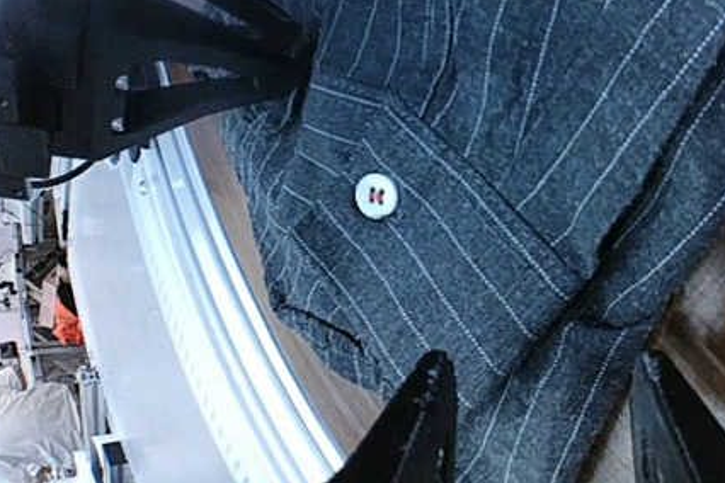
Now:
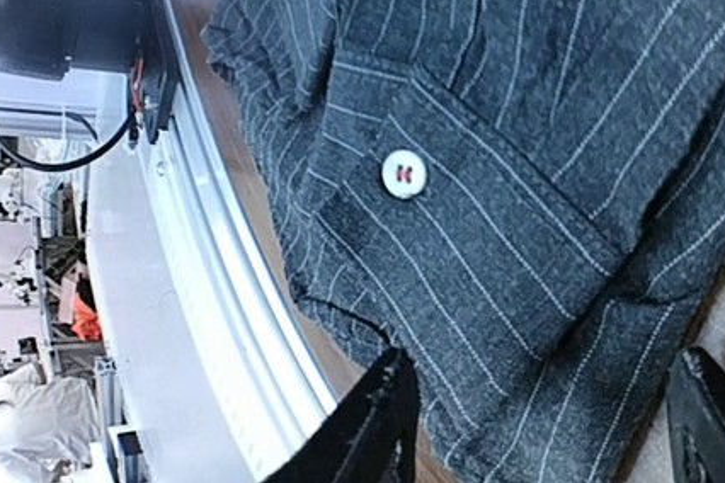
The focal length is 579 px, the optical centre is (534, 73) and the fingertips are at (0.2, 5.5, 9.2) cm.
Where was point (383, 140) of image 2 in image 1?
[357, 162]
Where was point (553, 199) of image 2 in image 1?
[518, 226]
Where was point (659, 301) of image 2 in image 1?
[614, 326]
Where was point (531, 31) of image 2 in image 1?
[498, 68]
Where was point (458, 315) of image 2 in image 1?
[426, 331]
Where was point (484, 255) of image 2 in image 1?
[451, 276]
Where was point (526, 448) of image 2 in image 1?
[492, 456]
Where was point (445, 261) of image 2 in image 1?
[414, 280]
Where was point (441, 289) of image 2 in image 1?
[410, 307]
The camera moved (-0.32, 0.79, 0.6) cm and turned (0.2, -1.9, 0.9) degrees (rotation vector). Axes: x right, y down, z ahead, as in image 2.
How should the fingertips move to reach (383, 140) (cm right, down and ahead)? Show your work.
In image 1: (357, 162)
Lens distortion: too large to triangulate
Depth by eye ≈ 13.6 cm
Right of the camera = (x − centre x) × depth ÷ focal length = (383 − 534) × 13.6 ÷ 579 = -3.5 cm
Down from the camera = (y − centre y) × depth ÷ focal length = (140 − 73) × 13.6 ÷ 579 = 1.6 cm
From the fingertips = (right, down, depth) − fingertips = (-3.5, 1.6, 13.6) − (0.2, 5.5, 9.2) = (-3.7, -3.9, 4.4) cm
Would closing now pinch that exact spot? no
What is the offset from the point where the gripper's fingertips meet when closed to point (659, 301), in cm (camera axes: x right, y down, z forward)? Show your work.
In image 1: (614, 326)
Lens distortion: too large to triangulate
Depth by eye ≈ 10.1 cm
Right of the camera ≈ 2.3 cm
Down from the camera ≈ 4.3 cm
From the fingertips = (right, down, depth) − fingertips = (2.3, 4.3, 10.1) − (0.2, 5.5, 9.2) = (2.1, -1.2, 0.9) cm
Would closing now pinch that exact spot? maybe
